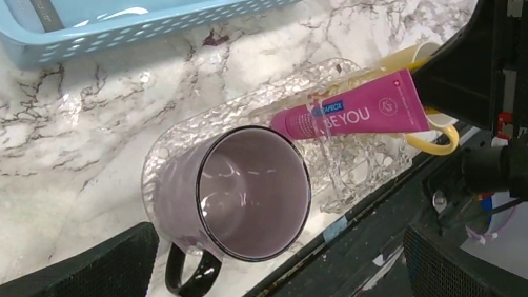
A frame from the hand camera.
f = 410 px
Which way could the pink toothpaste slide in the image and risk hitting the purple mug, right or left?

left

Rotate this image 180 degrees: would the purple mug then appear lower than the pink toothpaste?

no

From the camera's point of view, which way should the gripper move to get away from the purple mug, right or left?

right

If I pad the canvas so the pink toothpaste ends up centred, which side needs no padding, right or left?

left

